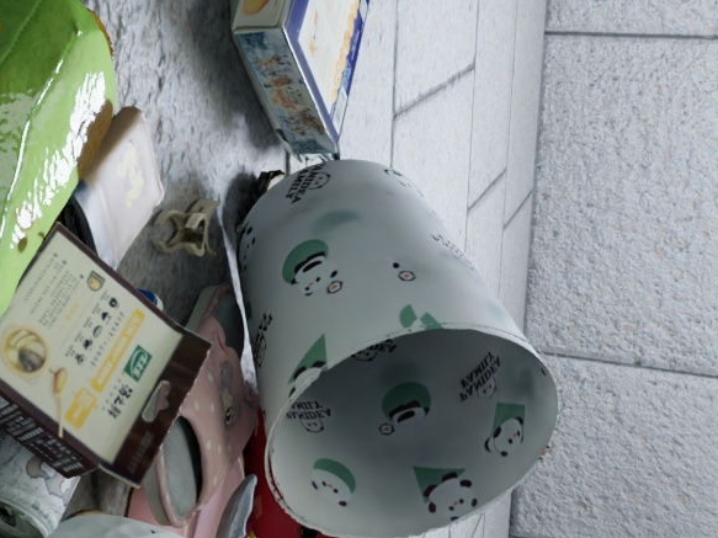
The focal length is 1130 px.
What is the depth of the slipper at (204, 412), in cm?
88.9
